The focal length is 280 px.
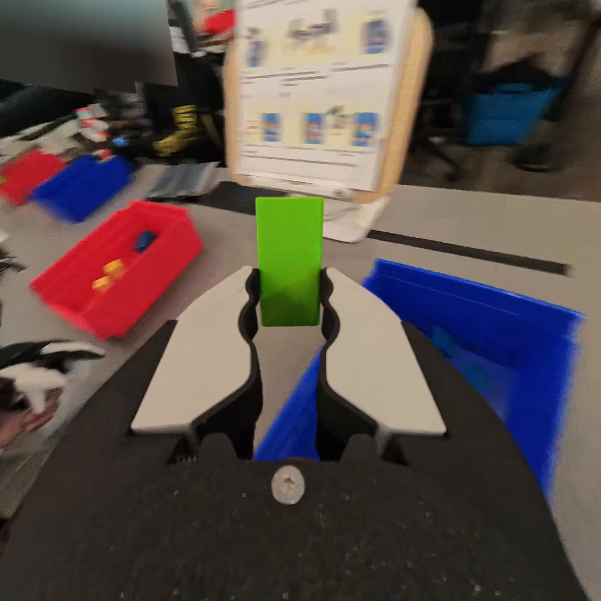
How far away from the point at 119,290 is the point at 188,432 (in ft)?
1.747

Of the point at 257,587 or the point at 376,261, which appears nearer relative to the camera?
the point at 257,587

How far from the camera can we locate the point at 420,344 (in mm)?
86

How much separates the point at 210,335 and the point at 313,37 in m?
0.499

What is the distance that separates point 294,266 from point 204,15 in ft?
12.740

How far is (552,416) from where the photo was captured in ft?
0.796

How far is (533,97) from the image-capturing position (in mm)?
1491

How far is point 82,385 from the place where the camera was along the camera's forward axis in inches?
19.37

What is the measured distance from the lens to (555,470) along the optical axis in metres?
0.298

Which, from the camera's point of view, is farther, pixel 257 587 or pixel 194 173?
pixel 194 173

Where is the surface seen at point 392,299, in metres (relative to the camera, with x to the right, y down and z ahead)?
(0.135, -0.002, 0.414)

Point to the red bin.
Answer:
(79, 301)

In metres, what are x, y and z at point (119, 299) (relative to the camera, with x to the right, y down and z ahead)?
(-0.336, -0.001, 0.502)

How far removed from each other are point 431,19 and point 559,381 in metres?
1.645

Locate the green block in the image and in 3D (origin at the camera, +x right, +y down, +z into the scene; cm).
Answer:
(289, 262), at (-0.5, -1.7, 12.4)

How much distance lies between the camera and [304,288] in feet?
0.423

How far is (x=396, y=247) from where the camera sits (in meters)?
0.520

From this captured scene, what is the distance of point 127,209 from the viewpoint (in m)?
0.657

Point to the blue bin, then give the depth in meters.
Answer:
(498, 323), 0.343 meters

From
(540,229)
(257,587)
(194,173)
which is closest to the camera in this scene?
(257,587)
